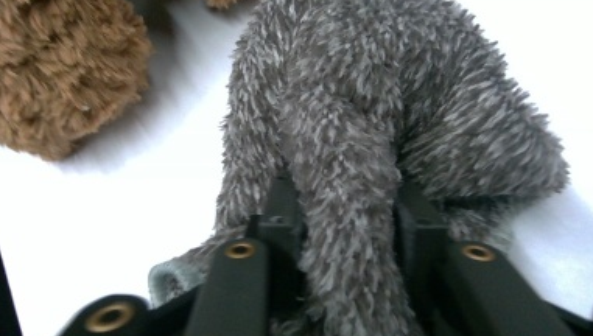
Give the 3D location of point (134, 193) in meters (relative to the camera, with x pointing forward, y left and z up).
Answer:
(0.157, 0.074, -0.012)

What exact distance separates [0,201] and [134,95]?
88 mm

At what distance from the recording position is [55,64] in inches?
5.79

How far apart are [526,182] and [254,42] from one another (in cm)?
8.2

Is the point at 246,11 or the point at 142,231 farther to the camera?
the point at 246,11

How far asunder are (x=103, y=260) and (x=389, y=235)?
130 mm

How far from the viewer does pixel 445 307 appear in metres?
0.064

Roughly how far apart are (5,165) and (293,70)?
0.608 feet

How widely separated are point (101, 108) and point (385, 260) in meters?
0.151

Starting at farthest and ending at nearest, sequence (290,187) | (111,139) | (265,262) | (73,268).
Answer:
(111,139) > (73,268) > (290,187) > (265,262)

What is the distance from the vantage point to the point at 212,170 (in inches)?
6.11

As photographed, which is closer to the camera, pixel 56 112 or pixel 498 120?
pixel 498 120

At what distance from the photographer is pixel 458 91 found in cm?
8.6

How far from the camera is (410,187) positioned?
8.6cm

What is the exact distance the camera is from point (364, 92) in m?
0.079

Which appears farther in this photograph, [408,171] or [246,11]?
[246,11]

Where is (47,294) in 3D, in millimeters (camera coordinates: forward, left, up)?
(145, 106, -54)

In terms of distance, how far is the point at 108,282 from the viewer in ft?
0.463

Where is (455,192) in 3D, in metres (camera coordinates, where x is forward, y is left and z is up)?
(0.088, -0.042, -0.006)

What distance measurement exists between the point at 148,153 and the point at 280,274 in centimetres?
12.0

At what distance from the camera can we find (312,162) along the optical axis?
7.6 cm

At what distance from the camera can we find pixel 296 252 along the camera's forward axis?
7.2 cm

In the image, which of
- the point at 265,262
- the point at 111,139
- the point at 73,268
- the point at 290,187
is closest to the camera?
the point at 265,262
